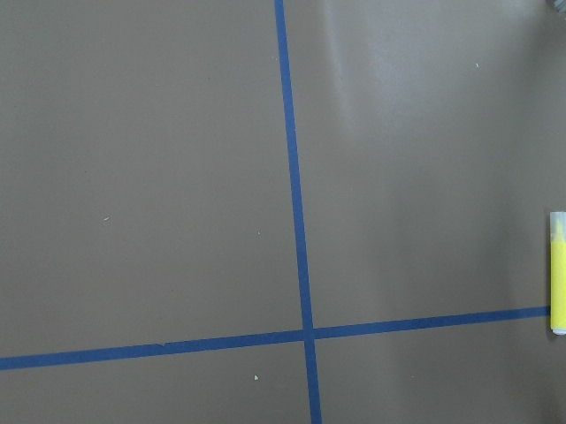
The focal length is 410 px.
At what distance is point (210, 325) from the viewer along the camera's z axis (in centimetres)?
37.9

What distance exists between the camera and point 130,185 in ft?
1.295

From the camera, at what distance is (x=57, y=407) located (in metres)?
0.344

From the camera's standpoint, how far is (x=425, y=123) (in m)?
0.465

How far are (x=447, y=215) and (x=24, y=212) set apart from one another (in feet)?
1.380

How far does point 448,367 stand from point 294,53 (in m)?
0.368

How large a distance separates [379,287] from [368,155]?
5.58 inches

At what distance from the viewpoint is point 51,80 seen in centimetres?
40.3

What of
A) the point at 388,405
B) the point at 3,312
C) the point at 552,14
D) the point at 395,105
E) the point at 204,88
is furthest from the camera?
the point at 552,14

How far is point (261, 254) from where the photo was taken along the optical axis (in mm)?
401

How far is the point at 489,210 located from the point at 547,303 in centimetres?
11.7

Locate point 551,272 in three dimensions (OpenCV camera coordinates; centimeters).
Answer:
(29.6, 6.5, 45.0)

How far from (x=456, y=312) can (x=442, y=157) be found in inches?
6.64

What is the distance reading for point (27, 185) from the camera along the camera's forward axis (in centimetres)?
37.9

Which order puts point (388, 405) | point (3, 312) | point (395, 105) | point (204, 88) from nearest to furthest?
point (3, 312), point (388, 405), point (204, 88), point (395, 105)

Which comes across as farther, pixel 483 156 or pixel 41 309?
pixel 483 156

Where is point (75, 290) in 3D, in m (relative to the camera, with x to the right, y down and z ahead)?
(-0.185, 0.068, 0.367)

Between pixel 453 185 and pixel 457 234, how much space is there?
0.056 meters

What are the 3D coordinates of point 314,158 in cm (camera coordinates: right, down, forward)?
(3.3, -5.8, 43.3)

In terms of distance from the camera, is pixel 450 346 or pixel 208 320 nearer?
pixel 208 320

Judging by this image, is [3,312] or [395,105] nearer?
[3,312]

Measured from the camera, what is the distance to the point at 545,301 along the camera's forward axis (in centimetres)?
44.2

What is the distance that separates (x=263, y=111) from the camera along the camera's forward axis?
1.426ft
